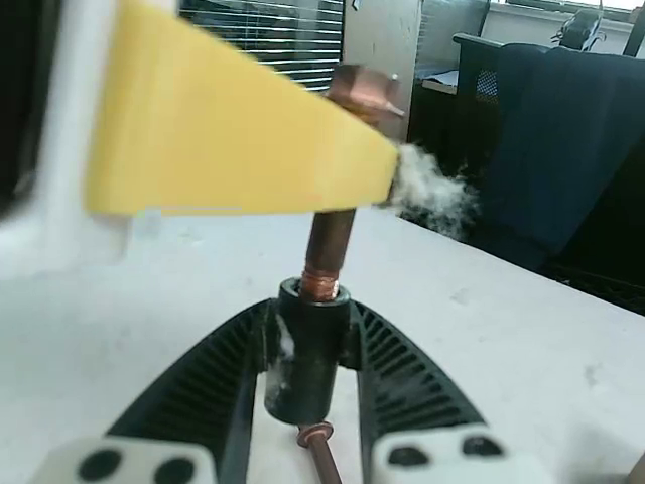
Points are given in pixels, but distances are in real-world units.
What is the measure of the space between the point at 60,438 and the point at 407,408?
222 mm

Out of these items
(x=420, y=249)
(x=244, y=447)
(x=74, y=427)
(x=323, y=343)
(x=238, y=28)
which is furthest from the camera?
(x=238, y=28)

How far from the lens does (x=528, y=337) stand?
1.204ft

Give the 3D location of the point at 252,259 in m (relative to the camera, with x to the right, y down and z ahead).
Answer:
(-0.072, 0.016, 0.413)

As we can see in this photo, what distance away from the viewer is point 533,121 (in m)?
0.47

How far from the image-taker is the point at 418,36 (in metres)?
1.38

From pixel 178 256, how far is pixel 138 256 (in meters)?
0.03

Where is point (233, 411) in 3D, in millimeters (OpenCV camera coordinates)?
(-19, 33, 89)

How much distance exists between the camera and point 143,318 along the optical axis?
12.75 inches

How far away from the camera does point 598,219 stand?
55.4cm

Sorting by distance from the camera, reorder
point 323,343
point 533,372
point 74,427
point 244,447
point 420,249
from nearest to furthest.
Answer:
point 244,447 → point 323,343 → point 74,427 → point 533,372 → point 420,249

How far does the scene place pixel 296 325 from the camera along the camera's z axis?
0.13 meters

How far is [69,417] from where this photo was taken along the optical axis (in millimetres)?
245

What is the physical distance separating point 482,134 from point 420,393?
1.709ft

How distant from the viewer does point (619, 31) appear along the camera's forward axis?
1.66m

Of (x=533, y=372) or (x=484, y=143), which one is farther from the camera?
(x=484, y=143)

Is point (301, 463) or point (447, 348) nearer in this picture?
point (301, 463)

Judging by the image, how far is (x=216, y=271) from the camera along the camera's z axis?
38.8 cm

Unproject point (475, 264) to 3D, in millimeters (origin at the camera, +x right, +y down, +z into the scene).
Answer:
(145, 23, 461)

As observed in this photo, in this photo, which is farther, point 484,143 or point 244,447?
point 484,143

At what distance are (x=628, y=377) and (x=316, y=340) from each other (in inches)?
12.59

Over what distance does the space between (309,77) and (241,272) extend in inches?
31.29

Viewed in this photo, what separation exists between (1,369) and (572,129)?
50.2cm
